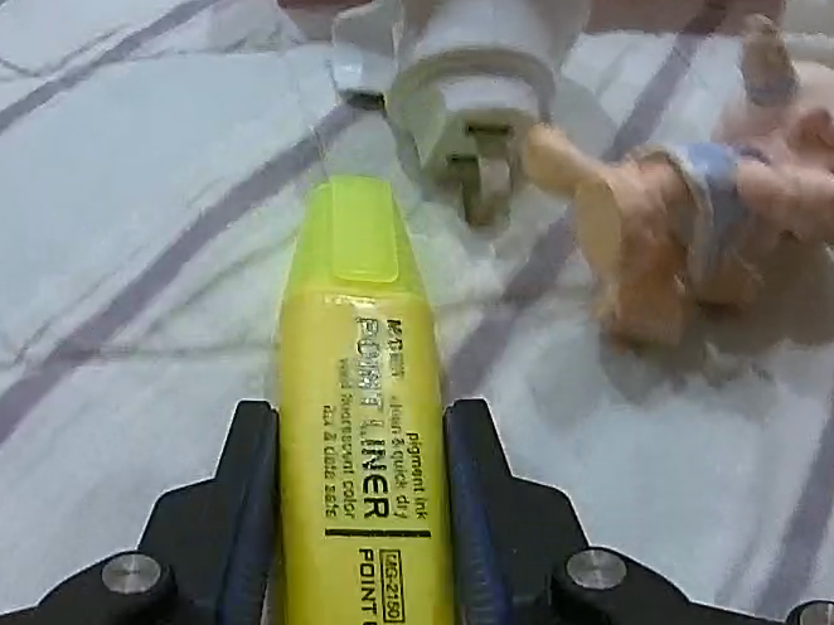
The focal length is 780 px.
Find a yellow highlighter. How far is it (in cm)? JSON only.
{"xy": [368, 620], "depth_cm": 9.3}
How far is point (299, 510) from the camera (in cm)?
10.2
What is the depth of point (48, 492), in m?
0.117
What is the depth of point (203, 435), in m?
0.126
